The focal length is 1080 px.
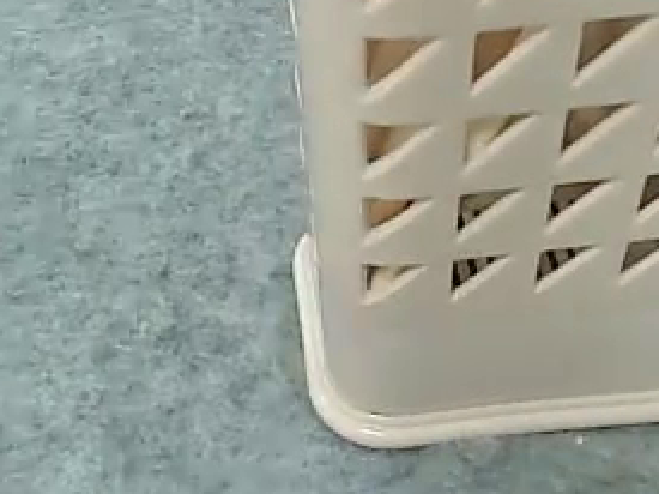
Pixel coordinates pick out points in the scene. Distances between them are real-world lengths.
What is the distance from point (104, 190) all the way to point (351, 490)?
0.104m

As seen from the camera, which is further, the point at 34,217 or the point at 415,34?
the point at 34,217

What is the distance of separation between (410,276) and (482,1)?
51mm

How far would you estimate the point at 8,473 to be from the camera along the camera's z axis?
216 mm

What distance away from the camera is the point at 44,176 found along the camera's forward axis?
270 mm

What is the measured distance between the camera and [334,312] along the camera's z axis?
19.4cm

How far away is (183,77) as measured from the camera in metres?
0.290

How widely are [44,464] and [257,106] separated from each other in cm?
11.0

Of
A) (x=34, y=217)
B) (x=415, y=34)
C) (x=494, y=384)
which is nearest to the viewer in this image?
(x=415, y=34)

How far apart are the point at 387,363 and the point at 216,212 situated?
0.077 metres

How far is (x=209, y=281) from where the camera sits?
24.6 cm

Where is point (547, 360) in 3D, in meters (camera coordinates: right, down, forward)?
(0.040, 0.021, 0.199)

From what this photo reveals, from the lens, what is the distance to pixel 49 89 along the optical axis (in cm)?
28.9

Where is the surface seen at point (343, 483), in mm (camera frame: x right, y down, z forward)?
(3, 46, 209)

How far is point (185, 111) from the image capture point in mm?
282

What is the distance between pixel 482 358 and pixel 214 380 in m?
0.061

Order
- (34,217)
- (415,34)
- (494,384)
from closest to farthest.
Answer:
1. (415,34)
2. (494,384)
3. (34,217)

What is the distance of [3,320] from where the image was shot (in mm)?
242

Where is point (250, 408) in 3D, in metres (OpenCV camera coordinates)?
(-0.016, 0.034, 0.222)

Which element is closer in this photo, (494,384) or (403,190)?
(403,190)

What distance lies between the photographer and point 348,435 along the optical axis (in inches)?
8.31

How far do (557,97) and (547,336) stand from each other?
0.174ft

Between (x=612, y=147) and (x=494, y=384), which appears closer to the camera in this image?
(x=612, y=147)
